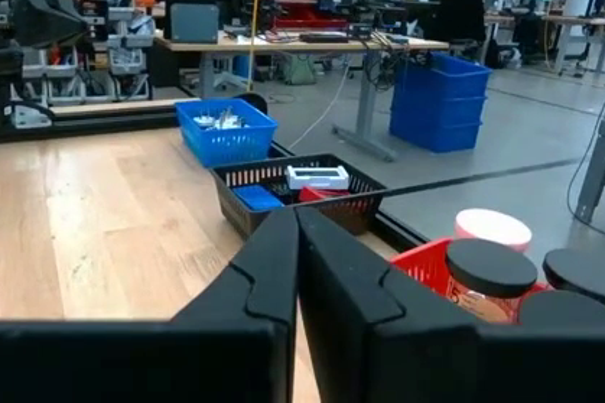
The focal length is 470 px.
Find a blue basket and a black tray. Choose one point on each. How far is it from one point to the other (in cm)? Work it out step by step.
Blue basket: at (455, 78), depth ≈ 302.3 cm
Black tray: at (350, 210), depth ≈ 45.3 cm
Offset in the image plane ≈ 134.5 cm
Depth offset = 302.3 − 45.3 = 257.0 cm
Straight-line distance = √(offset in the image plane² + depth offset²) = √(134.5² + 257.0²) = 290.1 cm
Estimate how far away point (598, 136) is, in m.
2.263
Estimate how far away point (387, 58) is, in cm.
325.4
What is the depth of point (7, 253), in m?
0.423
